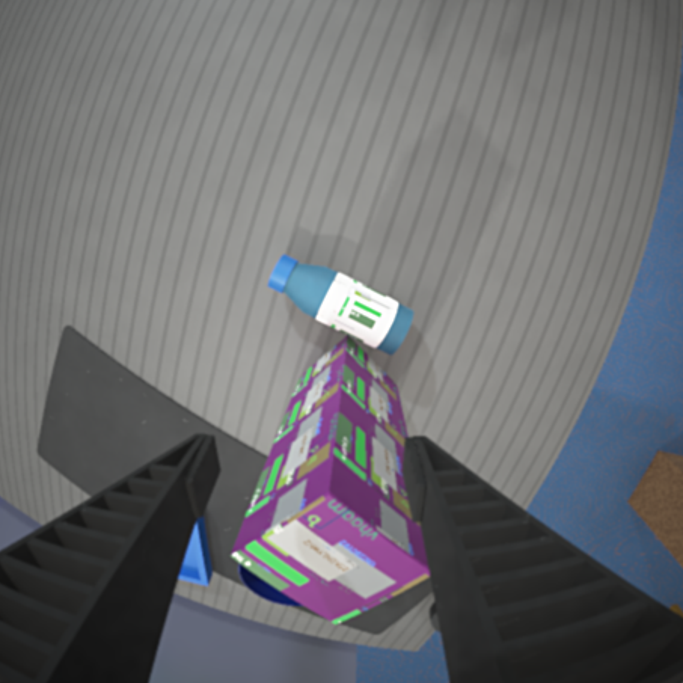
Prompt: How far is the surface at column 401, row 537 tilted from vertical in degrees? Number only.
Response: 1

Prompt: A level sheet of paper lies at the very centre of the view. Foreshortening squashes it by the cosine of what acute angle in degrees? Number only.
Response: 17

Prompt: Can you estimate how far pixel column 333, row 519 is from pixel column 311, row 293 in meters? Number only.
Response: 0.195

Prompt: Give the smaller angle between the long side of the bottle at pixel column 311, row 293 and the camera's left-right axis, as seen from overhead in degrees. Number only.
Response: 26

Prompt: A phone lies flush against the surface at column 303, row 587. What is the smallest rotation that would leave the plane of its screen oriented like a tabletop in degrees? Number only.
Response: 0

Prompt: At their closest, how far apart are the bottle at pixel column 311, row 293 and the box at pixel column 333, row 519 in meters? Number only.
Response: 0.006

